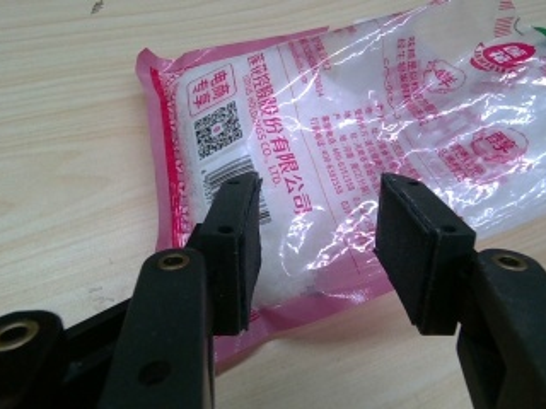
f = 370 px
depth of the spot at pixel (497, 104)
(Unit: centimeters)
About 15.2 cm
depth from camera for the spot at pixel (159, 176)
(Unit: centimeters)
About 16.4 cm
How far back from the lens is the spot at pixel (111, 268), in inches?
About 6.2 in
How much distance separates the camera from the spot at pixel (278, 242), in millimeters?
About 139 mm
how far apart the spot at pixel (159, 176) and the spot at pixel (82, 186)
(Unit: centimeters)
About 4.2 cm
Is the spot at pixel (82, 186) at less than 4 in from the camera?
No
